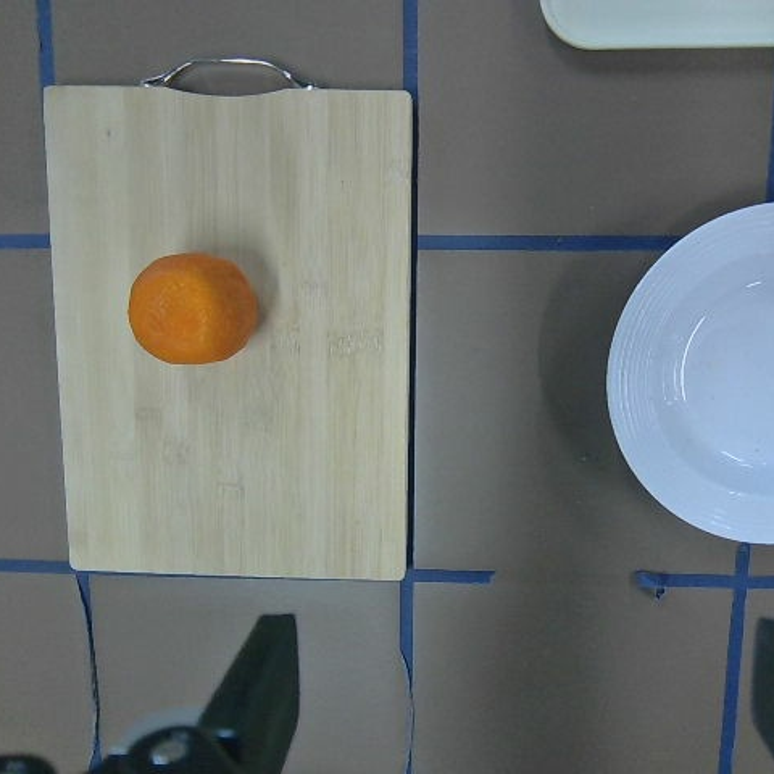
the orange width estimate	3.1 inches
depth to the orange	17.4 inches
